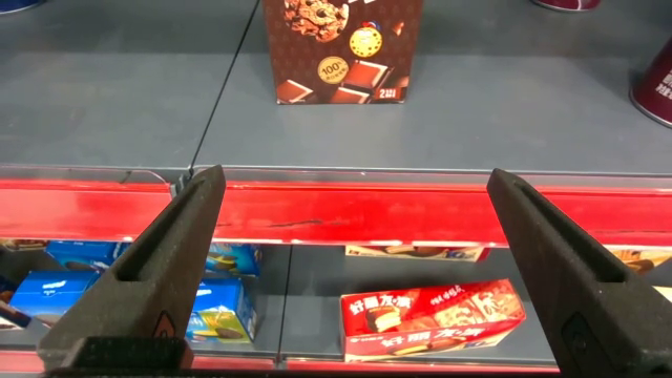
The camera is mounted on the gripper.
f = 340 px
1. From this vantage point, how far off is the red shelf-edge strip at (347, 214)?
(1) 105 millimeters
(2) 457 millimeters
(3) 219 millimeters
3
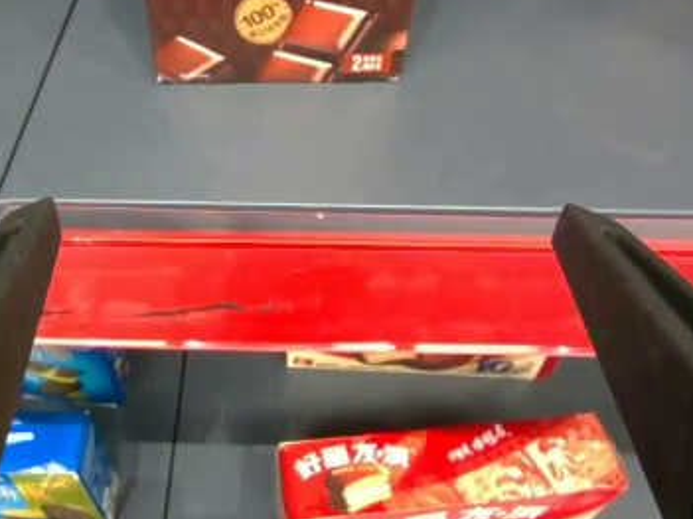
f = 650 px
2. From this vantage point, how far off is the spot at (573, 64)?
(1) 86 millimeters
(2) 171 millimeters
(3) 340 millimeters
3
